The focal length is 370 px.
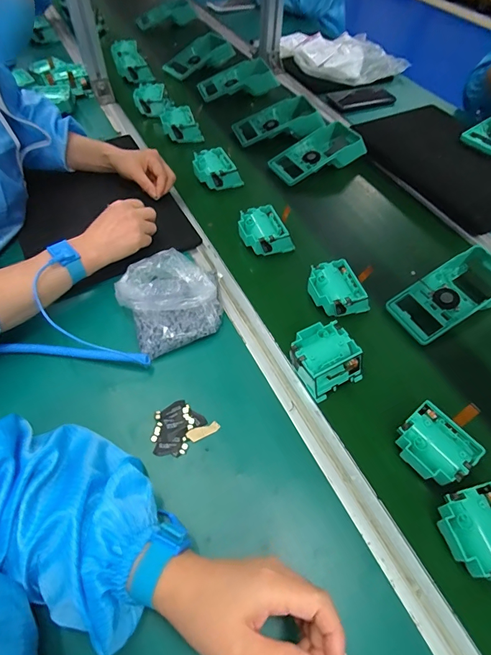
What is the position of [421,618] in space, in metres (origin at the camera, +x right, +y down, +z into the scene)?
(0.159, 0.262, 0.337)

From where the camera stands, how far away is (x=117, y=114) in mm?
858

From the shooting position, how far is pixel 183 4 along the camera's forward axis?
4.045 ft

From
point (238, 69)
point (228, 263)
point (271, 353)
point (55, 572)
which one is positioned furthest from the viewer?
point (238, 69)

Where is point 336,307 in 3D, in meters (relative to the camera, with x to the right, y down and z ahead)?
(0.123, -0.027, 0.504)

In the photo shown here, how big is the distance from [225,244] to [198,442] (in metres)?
0.35

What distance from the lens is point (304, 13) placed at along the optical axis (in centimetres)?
130.2

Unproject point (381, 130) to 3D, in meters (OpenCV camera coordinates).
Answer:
(0.297, -0.431, 0.817)

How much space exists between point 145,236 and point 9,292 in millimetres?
196

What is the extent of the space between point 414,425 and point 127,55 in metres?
1.10

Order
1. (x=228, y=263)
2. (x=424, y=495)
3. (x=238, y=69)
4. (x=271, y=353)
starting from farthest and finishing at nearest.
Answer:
(x=238, y=69) > (x=228, y=263) > (x=271, y=353) > (x=424, y=495)

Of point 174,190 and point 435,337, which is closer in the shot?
point 435,337

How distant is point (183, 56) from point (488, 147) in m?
0.82

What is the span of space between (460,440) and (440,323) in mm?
178

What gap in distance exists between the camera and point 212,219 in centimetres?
65.4

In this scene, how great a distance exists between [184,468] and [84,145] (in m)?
0.59

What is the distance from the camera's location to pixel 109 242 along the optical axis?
0.52 meters

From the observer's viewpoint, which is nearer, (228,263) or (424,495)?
(424,495)

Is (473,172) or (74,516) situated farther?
(473,172)

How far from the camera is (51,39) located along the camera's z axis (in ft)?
3.57

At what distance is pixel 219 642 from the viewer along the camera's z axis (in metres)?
0.26

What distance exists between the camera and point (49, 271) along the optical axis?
456 mm

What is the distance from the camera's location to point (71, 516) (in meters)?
0.30
